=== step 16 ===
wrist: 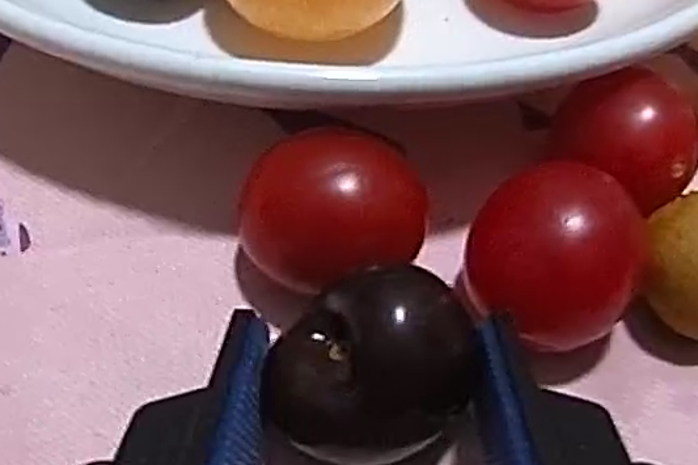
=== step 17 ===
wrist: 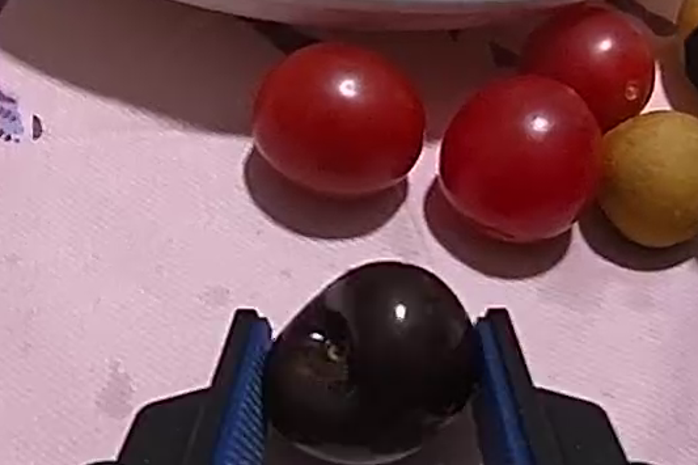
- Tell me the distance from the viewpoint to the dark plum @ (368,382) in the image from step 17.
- 106 millimeters.
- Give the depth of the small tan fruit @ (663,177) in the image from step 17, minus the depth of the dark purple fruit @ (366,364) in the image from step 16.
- 39 millimeters.
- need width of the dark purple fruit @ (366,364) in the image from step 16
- 32 millimeters.
